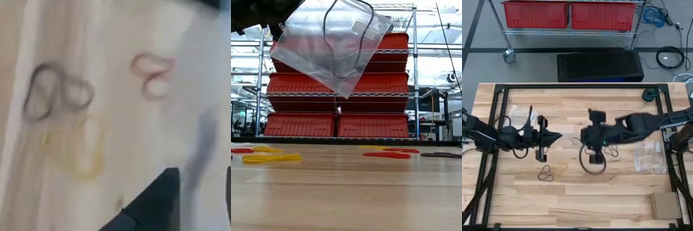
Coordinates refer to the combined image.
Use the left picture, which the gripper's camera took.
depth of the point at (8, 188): 379 mm.
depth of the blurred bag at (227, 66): 455 mm.
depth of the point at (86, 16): 472 mm.
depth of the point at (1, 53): 442 mm.
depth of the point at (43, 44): 451 mm.
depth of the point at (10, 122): 408 mm.
